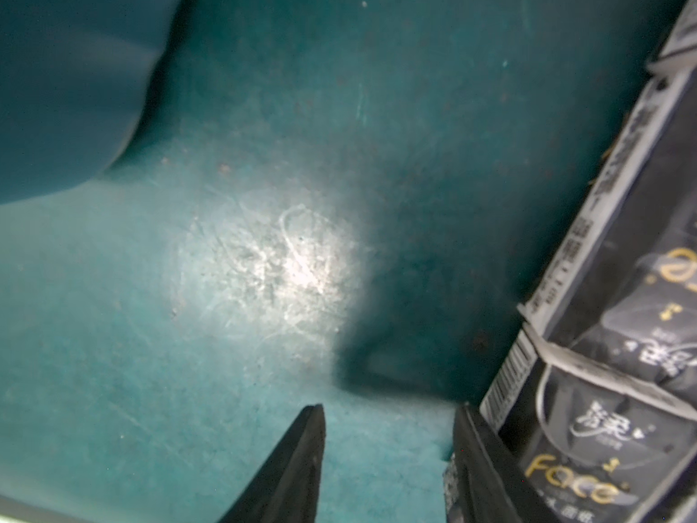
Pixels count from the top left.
> In order to align with the pocket tissues located at (690, 271), should the arm translate left or right?
Right
> Find how much the pocket tissues located at (690, 271) is above or below the end effector axis, per the wrist camera.
Up: 6 cm
